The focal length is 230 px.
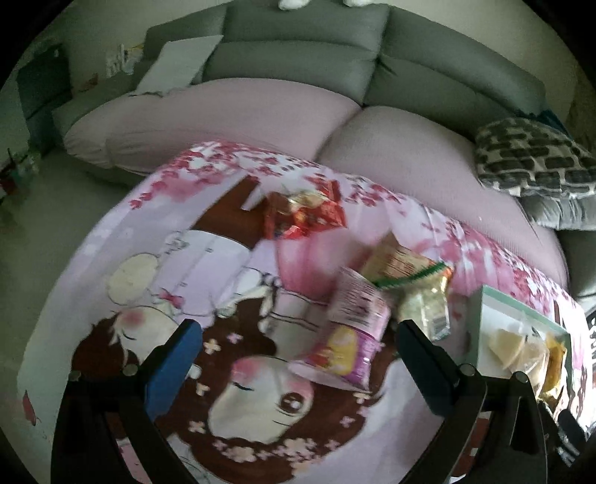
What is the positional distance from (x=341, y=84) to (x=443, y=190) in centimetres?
62.8

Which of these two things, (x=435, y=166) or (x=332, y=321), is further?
(x=435, y=166)

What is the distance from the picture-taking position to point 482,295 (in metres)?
0.188

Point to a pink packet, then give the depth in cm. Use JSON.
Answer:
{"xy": [350, 335], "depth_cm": 16.3}

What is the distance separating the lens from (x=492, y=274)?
240 millimetres

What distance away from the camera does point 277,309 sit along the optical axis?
0.203 m

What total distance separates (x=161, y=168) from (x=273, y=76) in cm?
71.7

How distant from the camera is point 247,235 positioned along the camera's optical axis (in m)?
0.236

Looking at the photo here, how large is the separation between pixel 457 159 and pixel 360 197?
1.129ft

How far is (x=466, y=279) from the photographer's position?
9.26 inches

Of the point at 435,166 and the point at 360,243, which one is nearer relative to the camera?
the point at 360,243

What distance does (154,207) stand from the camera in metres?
0.250

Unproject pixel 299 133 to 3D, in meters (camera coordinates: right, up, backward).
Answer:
(0.006, 0.268, -0.449)

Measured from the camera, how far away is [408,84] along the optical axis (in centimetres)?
58.0

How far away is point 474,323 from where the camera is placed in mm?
182

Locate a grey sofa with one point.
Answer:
[298,56]

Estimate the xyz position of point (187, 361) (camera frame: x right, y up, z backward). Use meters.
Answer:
(-0.049, -0.047, -0.085)

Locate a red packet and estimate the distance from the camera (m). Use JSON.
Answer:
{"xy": [308, 216], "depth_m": 0.226}

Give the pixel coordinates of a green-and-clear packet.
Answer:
[417, 293]

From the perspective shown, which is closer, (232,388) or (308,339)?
(232,388)

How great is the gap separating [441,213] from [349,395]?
294 millimetres
